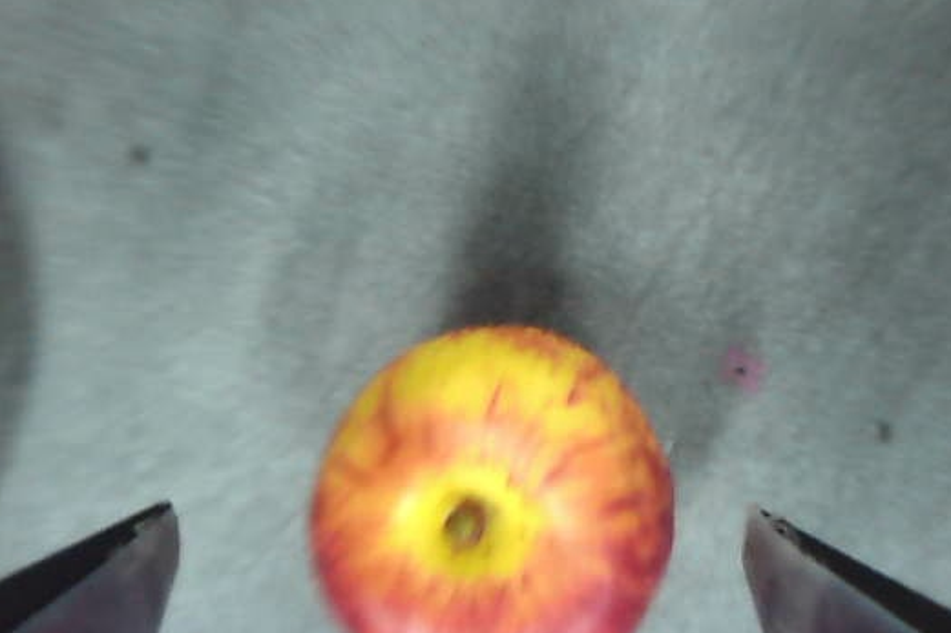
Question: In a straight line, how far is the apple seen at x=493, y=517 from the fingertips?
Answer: 1.4 cm.

